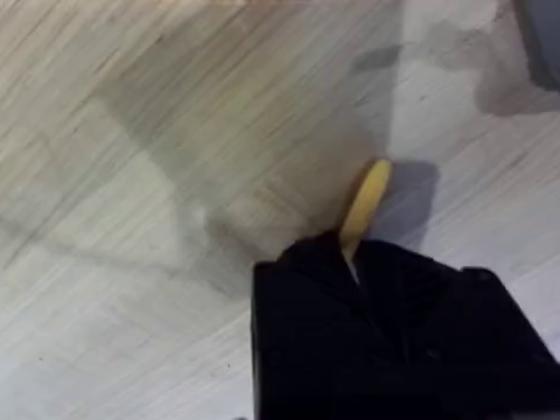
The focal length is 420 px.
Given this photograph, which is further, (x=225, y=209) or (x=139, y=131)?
(x=225, y=209)

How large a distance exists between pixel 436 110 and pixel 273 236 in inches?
3.53

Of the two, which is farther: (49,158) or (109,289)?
(109,289)

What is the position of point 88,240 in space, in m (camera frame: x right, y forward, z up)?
(-0.089, 0.190, -0.014)

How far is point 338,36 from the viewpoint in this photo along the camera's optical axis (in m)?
0.164

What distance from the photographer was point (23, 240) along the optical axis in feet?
0.607

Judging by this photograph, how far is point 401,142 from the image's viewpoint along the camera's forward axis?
0.623ft

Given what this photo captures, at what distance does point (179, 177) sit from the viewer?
0.596 ft

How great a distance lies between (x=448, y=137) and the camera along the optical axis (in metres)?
0.192

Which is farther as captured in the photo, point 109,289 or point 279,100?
point 109,289

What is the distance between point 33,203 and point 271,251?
0.361 feet

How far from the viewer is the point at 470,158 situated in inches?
7.83

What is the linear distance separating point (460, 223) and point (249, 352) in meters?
0.132

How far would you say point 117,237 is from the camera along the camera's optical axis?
19.2 cm

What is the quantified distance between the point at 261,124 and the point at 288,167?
23 millimetres

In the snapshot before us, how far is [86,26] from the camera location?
0.148 m

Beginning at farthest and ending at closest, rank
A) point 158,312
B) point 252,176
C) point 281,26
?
1. point 158,312
2. point 252,176
3. point 281,26

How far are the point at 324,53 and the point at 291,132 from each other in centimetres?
3.3

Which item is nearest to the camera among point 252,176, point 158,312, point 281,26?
point 281,26

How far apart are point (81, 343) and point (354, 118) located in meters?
0.180

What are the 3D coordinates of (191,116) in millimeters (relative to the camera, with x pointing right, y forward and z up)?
(-36, 170, 38)

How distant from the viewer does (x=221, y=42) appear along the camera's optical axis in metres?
0.158

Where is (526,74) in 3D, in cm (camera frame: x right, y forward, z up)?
(10.0, 18.3, 5.6)
